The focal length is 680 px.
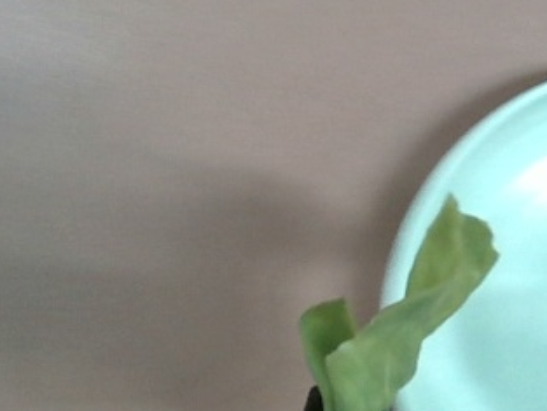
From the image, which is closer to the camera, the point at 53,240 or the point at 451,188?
the point at 451,188

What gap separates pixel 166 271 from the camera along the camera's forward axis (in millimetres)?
277

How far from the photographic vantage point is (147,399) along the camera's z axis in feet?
0.936

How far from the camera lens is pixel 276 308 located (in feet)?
0.905

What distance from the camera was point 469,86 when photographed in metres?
0.257

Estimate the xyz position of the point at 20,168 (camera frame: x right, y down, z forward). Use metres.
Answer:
(-0.095, -0.014, 0.276)

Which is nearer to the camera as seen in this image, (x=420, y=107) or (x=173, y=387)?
(x=420, y=107)

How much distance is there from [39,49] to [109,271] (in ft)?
0.288

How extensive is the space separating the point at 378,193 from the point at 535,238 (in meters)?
0.064

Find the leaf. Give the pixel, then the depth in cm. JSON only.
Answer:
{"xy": [395, 348], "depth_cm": 14.0}

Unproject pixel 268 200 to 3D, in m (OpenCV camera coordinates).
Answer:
(-0.001, -0.002, 0.270)

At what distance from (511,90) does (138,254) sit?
0.160m

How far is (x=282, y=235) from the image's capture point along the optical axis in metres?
0.272

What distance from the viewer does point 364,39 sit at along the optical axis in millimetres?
259

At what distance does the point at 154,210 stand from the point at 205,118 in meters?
0.041

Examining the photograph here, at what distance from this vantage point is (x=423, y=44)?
257 millimetres

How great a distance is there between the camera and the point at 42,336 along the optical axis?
0.285 m

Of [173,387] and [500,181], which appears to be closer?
[500,181]
